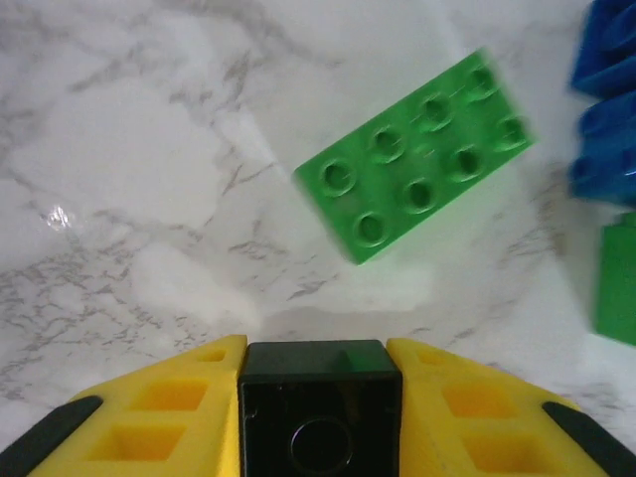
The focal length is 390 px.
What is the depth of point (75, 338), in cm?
11.4
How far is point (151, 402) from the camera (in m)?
0.071
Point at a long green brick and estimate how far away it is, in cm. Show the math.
Position in the image: (413, 158)
Endpoints: (325, 218), (506, 97)
Span in the image = √((506 − 325)² + (218 − 97)²) = 218 px
True span ≈ 6.1 cm
Distance from the camera = focal length × true span ÷ span in the image = 390 × 6.1 ÷ 218 = 10.9 cm
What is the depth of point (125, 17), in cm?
11.3
